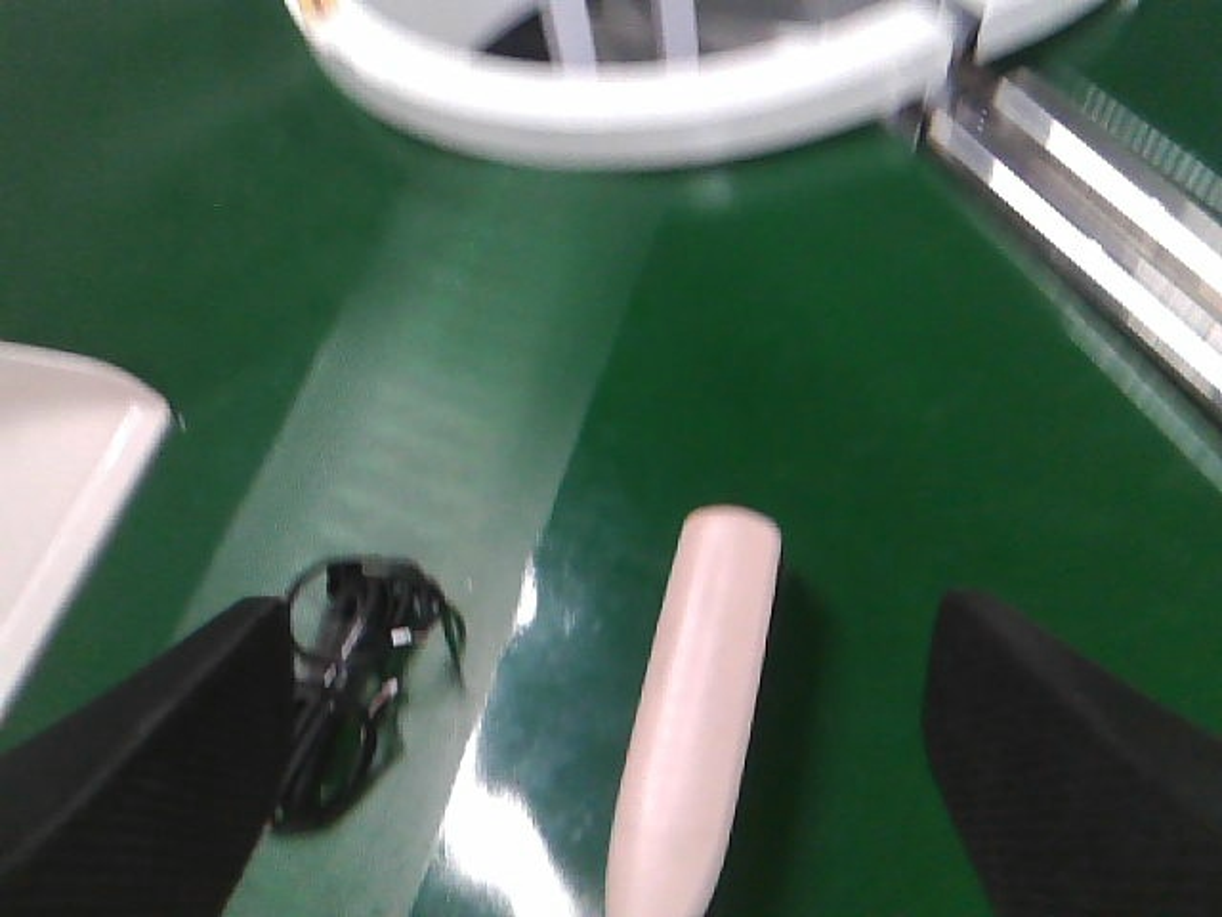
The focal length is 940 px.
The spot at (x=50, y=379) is 2 centimeters above the work surface.
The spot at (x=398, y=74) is 3 centimeters above the work surface.
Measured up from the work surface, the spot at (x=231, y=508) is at 0 centimeters.
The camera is 38 centimeters above the work surface.
